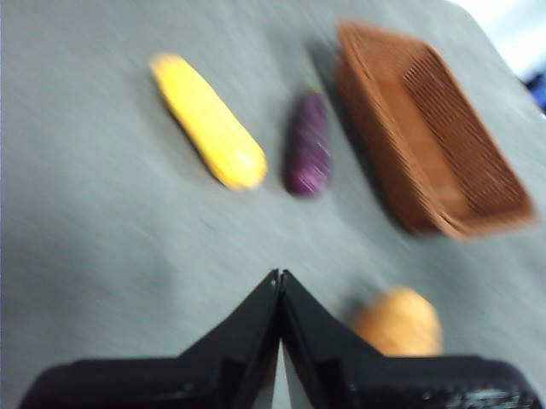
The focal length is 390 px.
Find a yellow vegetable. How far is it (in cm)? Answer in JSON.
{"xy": [232, 155], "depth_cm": 30.7}
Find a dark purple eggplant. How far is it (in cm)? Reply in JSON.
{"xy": [308, 166], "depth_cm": 34.8}
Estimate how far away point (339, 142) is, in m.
0.44
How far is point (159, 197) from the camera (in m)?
0.30
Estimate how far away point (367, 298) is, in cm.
34.6
